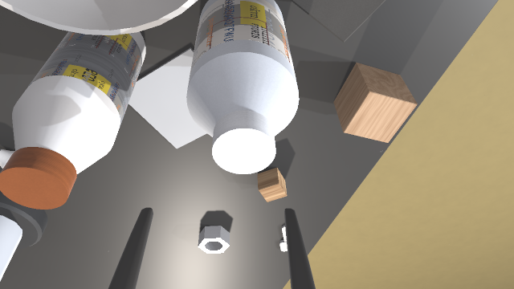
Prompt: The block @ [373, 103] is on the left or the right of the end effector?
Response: right

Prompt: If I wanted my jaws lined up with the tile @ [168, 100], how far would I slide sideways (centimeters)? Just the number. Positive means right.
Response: -5.6

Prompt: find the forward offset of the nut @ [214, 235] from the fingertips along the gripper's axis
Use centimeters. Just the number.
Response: 15.7

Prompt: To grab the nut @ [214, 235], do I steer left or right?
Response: left

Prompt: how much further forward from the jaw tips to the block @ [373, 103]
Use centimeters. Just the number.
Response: 12.7

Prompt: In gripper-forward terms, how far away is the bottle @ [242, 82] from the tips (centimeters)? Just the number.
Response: 6.1

